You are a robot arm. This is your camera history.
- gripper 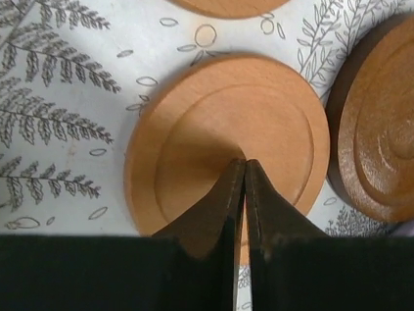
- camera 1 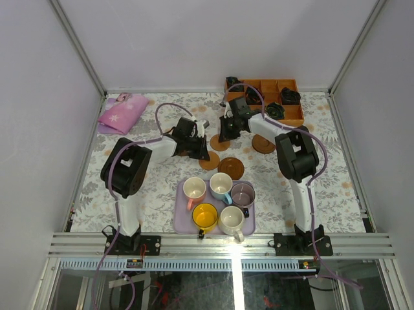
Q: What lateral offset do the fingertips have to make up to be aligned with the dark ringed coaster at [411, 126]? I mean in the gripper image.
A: Right 0.086 meters.
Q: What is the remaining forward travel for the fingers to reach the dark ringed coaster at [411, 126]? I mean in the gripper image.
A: 0.041 meters.
